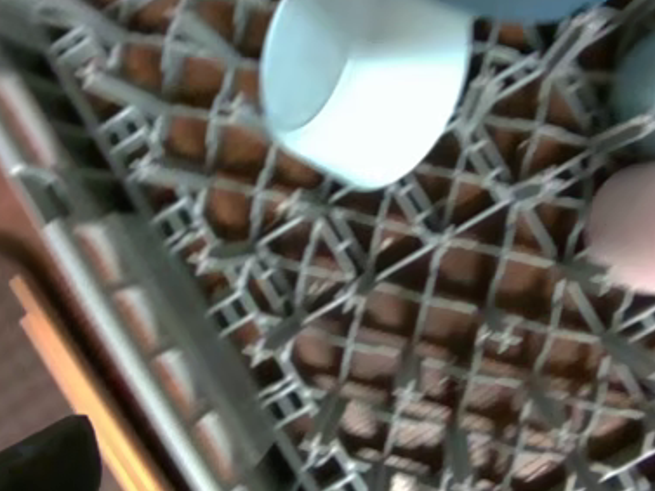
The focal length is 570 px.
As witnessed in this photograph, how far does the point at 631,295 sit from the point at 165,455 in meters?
0.313

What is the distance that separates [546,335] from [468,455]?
8.6cm

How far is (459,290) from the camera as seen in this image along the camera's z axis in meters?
0.344

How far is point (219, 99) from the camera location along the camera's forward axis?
0.356m

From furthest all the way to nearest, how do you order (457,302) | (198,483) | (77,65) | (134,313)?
1. (77,65)
2. (457,302)
3. (134,313)
4. (198,483)

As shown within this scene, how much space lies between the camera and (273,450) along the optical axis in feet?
1.148

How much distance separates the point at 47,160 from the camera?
0.320 m

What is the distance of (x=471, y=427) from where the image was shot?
0.346m

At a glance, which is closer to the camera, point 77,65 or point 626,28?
point 626,28

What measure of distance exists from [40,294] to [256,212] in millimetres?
162

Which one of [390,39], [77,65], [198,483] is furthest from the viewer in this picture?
[77,65]

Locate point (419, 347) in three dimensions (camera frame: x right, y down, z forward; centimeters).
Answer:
(5.8, 6.4, 34.9)

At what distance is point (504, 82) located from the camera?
32.8 cm

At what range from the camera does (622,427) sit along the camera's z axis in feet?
1.078

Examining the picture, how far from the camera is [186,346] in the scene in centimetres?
32.4

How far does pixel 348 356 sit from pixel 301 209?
0.096 meters

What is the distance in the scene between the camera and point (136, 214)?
1.178 ft

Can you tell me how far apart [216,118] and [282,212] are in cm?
7.0

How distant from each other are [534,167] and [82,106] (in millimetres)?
284

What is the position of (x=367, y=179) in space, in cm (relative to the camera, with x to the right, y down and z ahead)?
(2.0, -3.2, 27.8)

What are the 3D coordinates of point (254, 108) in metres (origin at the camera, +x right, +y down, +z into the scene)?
(-0.044, -0.085, 0.357)

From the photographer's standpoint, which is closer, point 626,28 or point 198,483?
point 198,483
